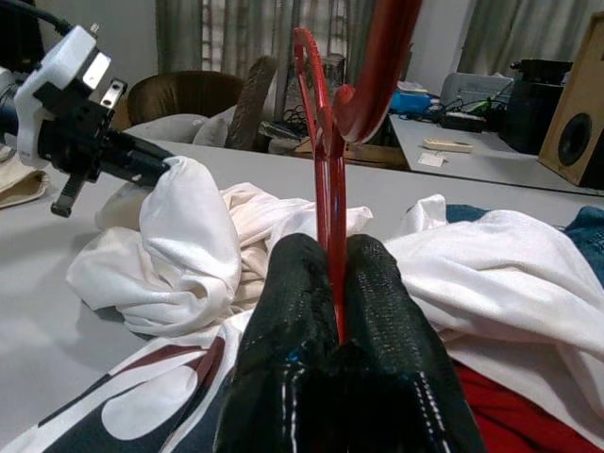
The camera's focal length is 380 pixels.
camera to pixel column 54, row 230 distance pls
Measure in m.
0.441

Compute the norm of the vector from pixel column 76, row 123 to pixel column 15, row 427. Measure in m.
0.203

Say which is nearer to the lens: pixel column 132, row 296 or pixel column 15, row 427.
pixel column 15, row 427

Of pixel column 24, row 276 and pixel column 83, row 145, which lies nearer to the camera?
pixel column 83, row 145

How far into the scene is pixel column 226, row 293, counting from the camera, in m?
0.264

Determine the distance from pixel column 54, row 230 to pixel column 24, row 276. Measure in m.
0.098

Quick one: depth of pixel column 76, row 123, in m?
0.287

